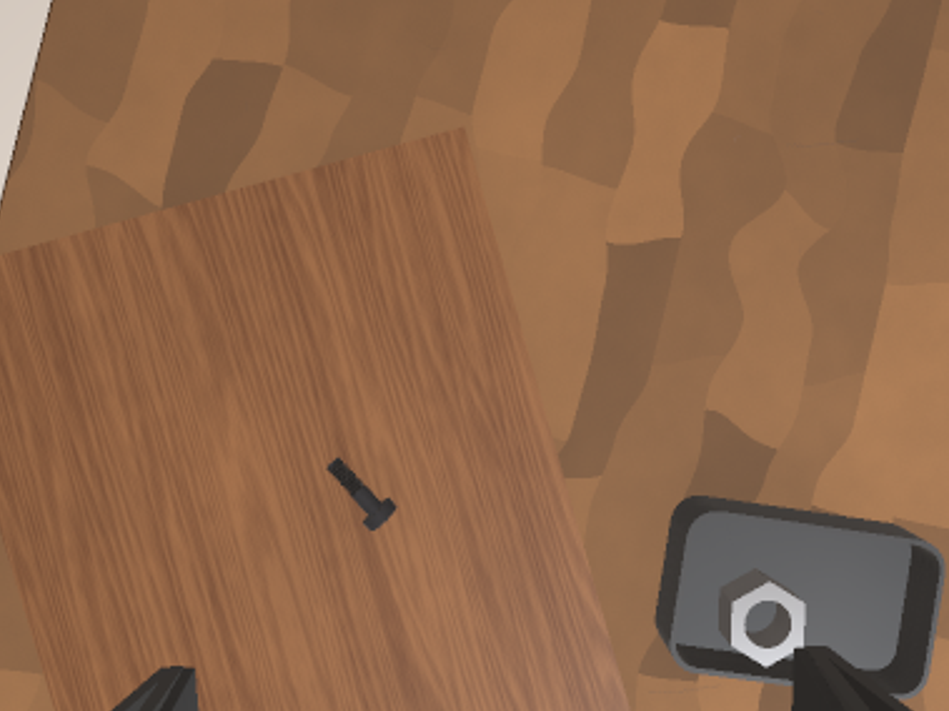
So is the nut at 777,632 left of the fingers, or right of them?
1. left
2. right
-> 2
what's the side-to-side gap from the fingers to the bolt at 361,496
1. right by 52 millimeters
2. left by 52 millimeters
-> 2
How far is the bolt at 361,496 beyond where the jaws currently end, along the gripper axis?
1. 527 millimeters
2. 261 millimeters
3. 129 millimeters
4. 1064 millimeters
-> 2
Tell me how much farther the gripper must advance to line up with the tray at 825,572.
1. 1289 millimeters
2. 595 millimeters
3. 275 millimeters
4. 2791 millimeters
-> 3
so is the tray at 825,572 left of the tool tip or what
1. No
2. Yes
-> 1
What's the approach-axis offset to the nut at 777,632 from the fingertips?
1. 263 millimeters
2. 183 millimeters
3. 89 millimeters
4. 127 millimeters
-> 1
